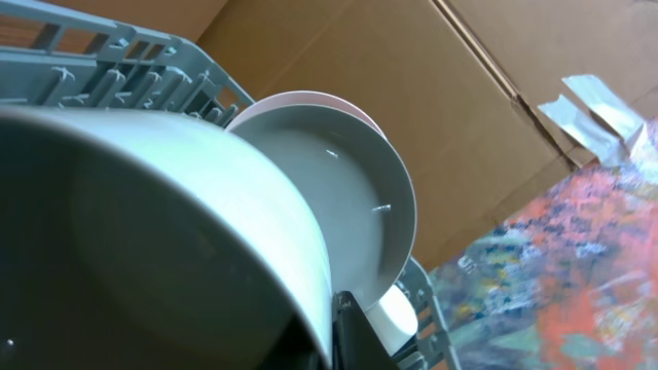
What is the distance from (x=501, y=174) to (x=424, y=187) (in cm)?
17.5

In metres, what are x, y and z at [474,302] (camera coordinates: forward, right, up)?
(0.871, 0.379, -0.306)

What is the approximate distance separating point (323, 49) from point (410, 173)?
0.338 metres

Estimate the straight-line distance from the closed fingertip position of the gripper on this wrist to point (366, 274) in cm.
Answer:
20.4

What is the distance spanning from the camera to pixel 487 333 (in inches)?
35.04

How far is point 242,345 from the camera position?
127 mm

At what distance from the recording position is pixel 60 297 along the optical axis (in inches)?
4.71

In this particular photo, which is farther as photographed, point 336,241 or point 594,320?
point 594,320

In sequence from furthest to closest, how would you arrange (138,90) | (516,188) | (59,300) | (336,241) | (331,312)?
1. (516,188)
2. (138,90)
3. (336,241)
4. (59,300)
5. (331,312)

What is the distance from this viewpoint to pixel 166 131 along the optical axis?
80 millimetres

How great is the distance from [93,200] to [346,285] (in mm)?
218

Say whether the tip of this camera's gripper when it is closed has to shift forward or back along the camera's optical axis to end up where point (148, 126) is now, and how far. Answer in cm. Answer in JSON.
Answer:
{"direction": "back", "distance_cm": 1.8}

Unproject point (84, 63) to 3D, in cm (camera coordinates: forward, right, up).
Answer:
(30.1, -22.3, 11.2)

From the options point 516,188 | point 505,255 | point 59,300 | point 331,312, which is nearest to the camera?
point 331,312

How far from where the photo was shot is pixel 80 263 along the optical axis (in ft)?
0.400

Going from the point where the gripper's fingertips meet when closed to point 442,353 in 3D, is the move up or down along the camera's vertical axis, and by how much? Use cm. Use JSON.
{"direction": "down", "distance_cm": 15.4}

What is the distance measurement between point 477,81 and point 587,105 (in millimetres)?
237

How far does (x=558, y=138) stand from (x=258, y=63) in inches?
26.70

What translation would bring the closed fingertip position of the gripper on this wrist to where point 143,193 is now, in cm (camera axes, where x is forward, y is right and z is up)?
(1.6, -6.1, 3.1)

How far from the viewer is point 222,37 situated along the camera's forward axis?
729 mm

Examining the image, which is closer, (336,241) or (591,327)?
(336,241)

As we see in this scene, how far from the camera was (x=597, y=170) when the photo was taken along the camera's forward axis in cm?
74.0

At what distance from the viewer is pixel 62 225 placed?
0.378 feet

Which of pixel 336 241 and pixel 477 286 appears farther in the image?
pixel 477 286

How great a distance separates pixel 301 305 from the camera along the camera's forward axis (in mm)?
68

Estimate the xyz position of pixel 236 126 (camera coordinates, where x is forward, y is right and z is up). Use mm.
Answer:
(259, -72, 46)

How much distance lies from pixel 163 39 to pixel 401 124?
0.507 m
